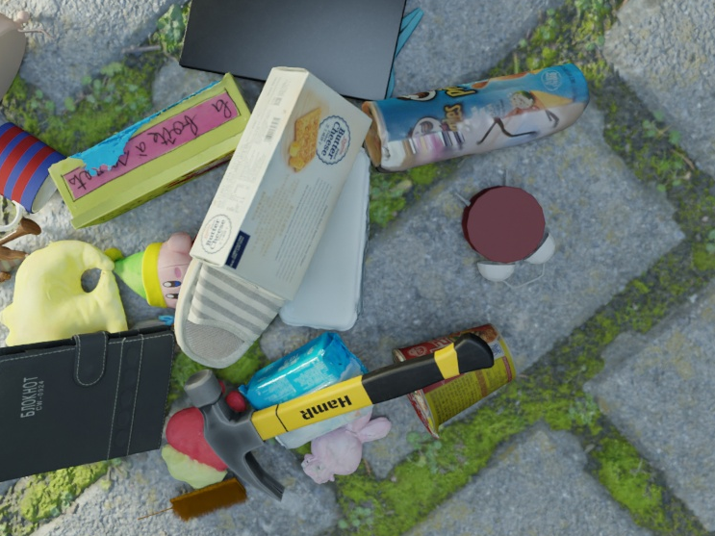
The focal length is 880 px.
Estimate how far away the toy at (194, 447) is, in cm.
102.0
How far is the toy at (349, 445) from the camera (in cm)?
101.0
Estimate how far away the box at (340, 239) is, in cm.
98.7
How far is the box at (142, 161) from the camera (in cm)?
95.4
